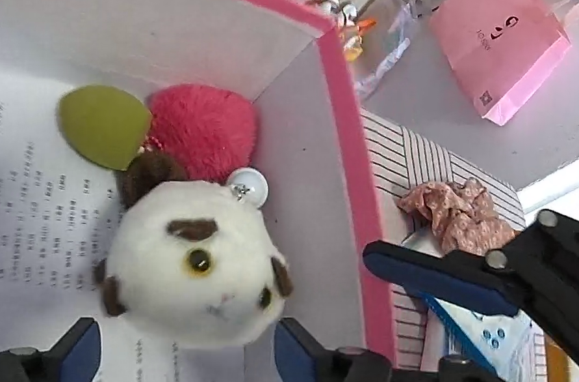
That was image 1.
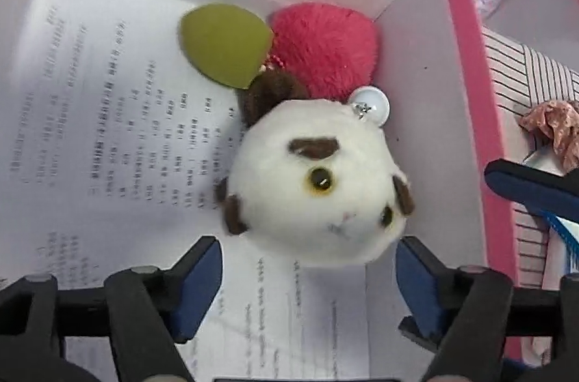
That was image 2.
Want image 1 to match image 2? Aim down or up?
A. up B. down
B

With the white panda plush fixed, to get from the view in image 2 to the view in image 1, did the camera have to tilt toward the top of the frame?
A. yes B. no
A

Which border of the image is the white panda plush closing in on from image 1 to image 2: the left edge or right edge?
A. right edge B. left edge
A

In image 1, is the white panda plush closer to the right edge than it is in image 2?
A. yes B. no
B

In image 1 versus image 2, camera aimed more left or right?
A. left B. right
B

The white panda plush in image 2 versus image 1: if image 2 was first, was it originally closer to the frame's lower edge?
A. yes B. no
B

